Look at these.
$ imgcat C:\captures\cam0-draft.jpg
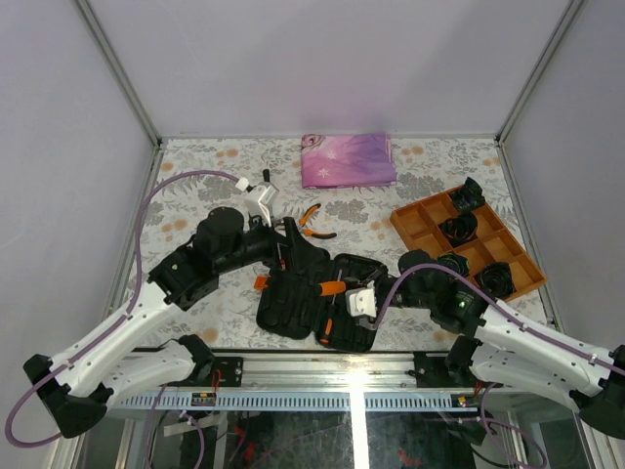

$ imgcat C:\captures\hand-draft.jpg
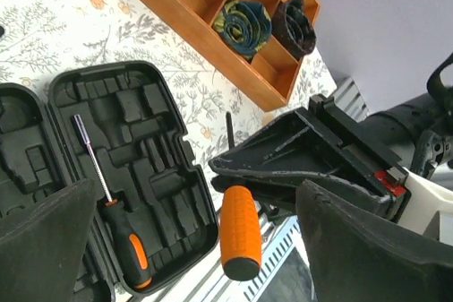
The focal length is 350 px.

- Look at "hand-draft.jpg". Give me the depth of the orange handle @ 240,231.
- 8 inches
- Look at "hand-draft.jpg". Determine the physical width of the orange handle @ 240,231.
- 1 inch
